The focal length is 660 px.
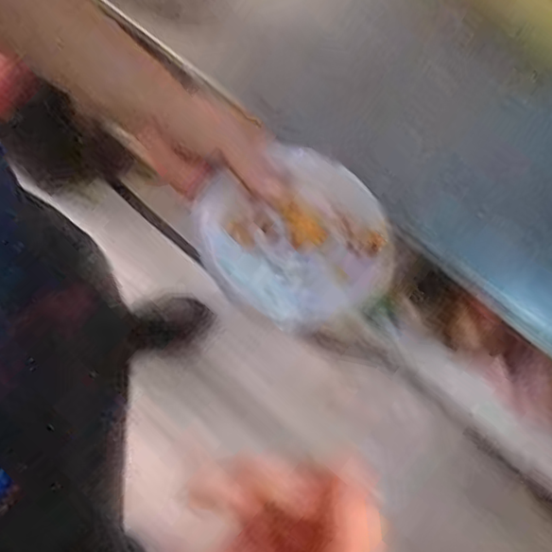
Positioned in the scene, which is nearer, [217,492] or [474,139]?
[474,139]

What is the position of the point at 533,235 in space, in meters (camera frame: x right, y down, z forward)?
(0.349, -0.054, 0.893)

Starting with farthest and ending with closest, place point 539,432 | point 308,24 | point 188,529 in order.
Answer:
point 188,529
point 539,432
point 308,24

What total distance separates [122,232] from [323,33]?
0.772 meters

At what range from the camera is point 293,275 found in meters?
0.493

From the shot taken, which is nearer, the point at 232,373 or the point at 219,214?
the point at 219,214

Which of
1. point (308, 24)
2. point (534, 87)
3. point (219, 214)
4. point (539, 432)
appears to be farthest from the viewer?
point (539, 432)

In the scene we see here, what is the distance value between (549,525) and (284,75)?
39.07 inches

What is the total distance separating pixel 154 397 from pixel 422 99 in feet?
2.907

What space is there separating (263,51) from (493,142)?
0.350 metres

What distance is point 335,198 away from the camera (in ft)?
1.721

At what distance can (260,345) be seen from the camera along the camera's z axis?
59.51 inches

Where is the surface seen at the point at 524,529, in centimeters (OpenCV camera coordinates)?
(50.3, 51.5, 132.7)

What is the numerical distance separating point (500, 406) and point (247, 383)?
59.0cm

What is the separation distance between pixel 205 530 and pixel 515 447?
25.38 inches

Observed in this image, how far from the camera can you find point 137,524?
1.327 metres

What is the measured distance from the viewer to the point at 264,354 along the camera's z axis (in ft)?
4.945

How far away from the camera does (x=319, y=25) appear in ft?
3.108

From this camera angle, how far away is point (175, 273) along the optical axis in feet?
5.066

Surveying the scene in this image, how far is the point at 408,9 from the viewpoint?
0.913 metres

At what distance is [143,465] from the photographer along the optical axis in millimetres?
1410

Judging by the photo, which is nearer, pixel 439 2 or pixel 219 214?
pixel 219 214

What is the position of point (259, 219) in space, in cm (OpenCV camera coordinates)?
(-1.3, -4.3, 50.7)
